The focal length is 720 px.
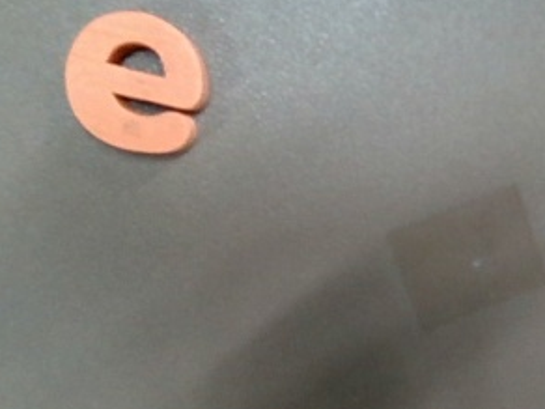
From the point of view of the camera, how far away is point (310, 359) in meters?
0.15

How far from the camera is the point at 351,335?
0.506ft

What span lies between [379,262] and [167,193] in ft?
0.15

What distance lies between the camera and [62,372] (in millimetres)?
158

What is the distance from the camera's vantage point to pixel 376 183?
0.15 metres

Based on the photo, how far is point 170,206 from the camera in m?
0.15

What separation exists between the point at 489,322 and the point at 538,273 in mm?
15

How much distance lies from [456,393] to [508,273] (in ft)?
0.10

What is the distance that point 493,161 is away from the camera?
0.488 feet

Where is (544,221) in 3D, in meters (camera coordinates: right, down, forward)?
(0.058, 0.003, 0.149)

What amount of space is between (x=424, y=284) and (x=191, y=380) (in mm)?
55

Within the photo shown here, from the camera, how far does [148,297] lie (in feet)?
0.51

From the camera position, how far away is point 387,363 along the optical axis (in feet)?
0.51

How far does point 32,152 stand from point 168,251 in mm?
33

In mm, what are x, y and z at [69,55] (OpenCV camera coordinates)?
(-37, -27, 143)

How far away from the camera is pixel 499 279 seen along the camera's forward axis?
15.1 centimetres

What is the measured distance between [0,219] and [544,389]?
0.12m

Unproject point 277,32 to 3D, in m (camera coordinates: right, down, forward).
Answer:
(0.001, -0.033, 0.149)
